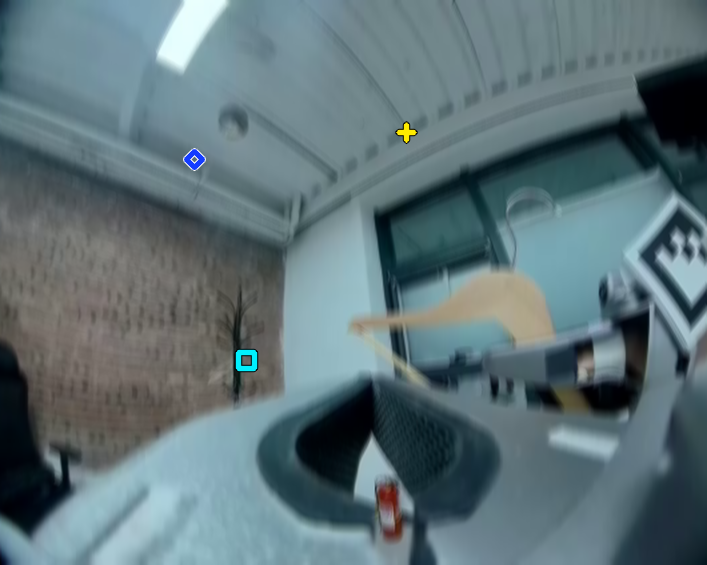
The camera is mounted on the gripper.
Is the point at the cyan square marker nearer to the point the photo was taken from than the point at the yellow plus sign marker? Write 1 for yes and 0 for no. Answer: 0
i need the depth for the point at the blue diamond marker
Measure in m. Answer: 1.34 meters.
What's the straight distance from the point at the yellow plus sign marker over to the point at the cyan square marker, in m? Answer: 2.38 meters.
